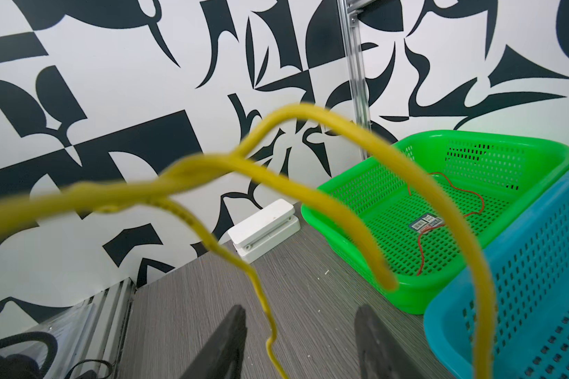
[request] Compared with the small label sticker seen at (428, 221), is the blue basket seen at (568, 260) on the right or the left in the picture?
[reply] Right
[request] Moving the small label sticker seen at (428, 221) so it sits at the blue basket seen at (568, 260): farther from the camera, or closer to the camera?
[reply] Closer
